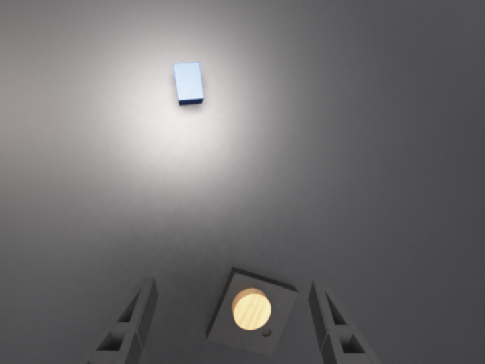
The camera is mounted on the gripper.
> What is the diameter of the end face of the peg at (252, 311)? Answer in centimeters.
3.8
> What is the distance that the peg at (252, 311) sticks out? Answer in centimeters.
1.1
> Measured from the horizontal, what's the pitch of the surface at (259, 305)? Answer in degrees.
0
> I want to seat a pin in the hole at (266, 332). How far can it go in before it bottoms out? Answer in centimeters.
0.3
